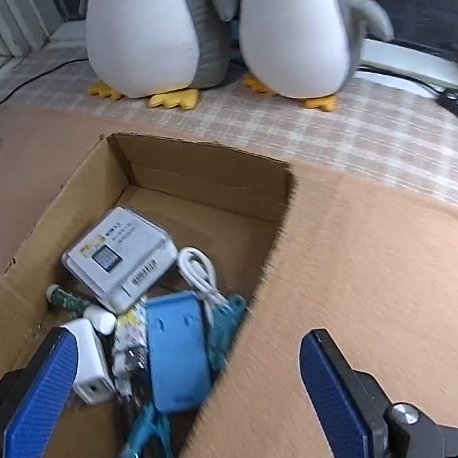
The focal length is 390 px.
Operator: Suppose someone pokes the white case at (124, 254) so it slides right in the picture; does it go away from the centre or toward the centre of the frame?
Robot: toward the centre
Operator: What sign is the white charger block at (92, 384)'s horizontal offset from centre if leftward counts as positive, negative or positive?
Robot: positive
Operator: Would the horizontal pixel coordinate of the centre be larger than that of the white charger block at (92, 384)?
Robot: yes
